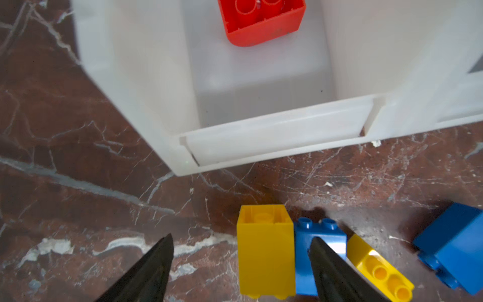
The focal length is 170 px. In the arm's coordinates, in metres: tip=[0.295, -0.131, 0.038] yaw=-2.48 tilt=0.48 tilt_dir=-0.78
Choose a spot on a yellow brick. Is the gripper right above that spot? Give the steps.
Yellow brick: at (265, 250)
Where the gripper would land: (240, 244)
Offset right in the picture: about 0.014 m
Offset up in the picture: about -0.003 m
Picture right, in the arm's axes = (cos(yaw), sin(yaw)) = (cos(-2.48), sin(-2.48)) = (-0.789, -0.614)
Picture up, in the arm's axes = (-sin(yaw), cos(yaw)) = (0.614, -0.789)
Move = offset right * picture right + offset up * picture up = 0.014 * (-0.789, -0.614) + (-0.003) * (0.614, -0.789) = (-0.013, -0.006) m
Goal = tip + move = (0.295, -0.131) + (-0.013, -0.006) = (0.282, -0.137) m
Distance to move = sqrt((-0.013)^2 + (-0.006)^2) = 0.014 m
Lined up (within 0.02 m)? 0.014 < 0.02, so yes
